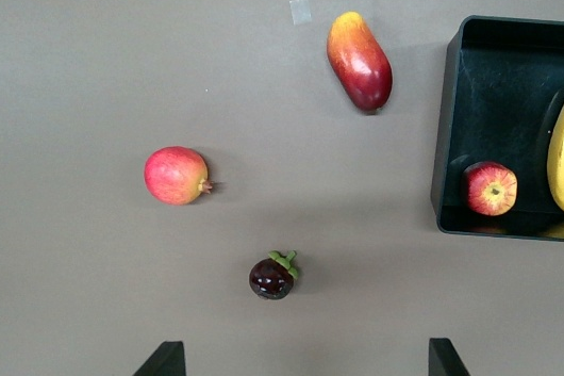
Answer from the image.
(1) Is the apple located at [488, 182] thinner than 0.09 m across?
Solution: yes
(2) Which way must the apple move to be centred horizontally in the photo, right or left?
Solution: left
(3) Does the apple need to move down or up in the image so that it reaches the box located at [513, 70]?
Solution: up
(4) In which horizontal direction must the box located at [513, 70] be translated to be centred in the frame?
Solution: left
